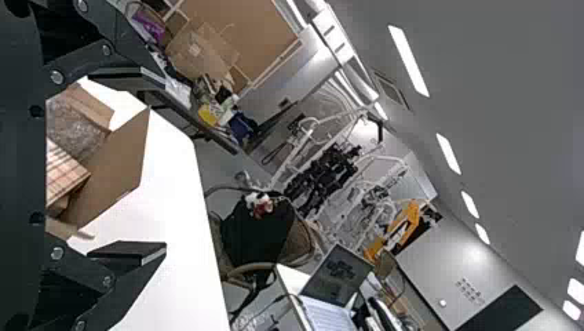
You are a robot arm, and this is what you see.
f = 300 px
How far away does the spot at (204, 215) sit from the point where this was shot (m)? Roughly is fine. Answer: approximately 0.7 meters
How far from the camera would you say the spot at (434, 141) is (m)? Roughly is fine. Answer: approximately 5.7 meters
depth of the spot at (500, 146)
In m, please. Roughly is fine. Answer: approximately 3.7 meters
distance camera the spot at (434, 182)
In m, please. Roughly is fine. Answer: approximately 8.1 meters
